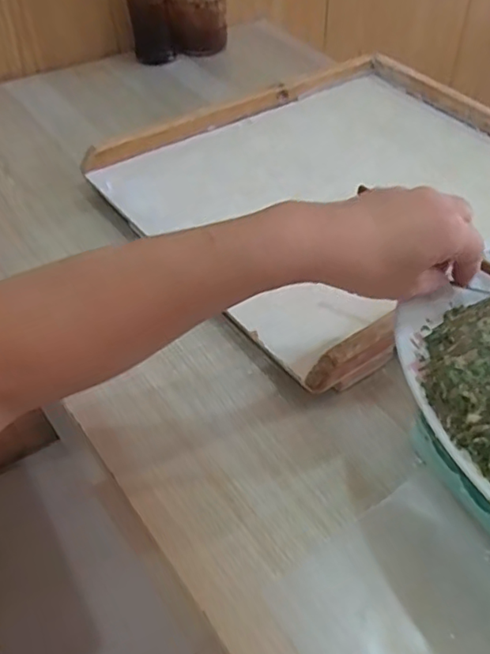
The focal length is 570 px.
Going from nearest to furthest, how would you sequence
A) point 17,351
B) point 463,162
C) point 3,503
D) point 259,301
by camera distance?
point 17,351
point 259,301
point 463,162
point 3,503

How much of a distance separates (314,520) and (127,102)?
2.121 feet

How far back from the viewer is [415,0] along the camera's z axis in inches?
47.34

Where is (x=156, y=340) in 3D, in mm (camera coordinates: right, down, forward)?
(-50, 9, 343)

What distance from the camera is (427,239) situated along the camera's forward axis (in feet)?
1.074

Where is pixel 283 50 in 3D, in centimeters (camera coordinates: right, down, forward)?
(5.9, -37.7, 84.4)

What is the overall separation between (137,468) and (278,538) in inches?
4.52

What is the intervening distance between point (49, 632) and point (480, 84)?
160.9 centimetres

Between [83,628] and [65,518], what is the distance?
235 mm

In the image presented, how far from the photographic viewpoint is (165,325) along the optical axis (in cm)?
33.4

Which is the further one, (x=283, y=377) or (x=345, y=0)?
(x=345, y=0)

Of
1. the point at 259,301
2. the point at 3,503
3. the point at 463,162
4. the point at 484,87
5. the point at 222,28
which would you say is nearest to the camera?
the point at 259,301

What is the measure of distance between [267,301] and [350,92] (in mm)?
403

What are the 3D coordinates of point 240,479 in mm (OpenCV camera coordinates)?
(-3, 112, 408)

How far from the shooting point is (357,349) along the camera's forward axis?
0.437m

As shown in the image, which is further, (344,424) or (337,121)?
(337,121)

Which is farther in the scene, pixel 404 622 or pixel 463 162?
pixel 463 162

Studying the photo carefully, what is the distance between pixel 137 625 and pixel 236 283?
3.572 ft

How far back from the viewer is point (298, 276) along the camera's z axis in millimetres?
329

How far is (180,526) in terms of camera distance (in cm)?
38.1

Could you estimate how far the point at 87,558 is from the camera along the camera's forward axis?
4.069 feet

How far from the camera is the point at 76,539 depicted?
1.252 m

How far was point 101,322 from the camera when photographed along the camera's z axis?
12.50 inches
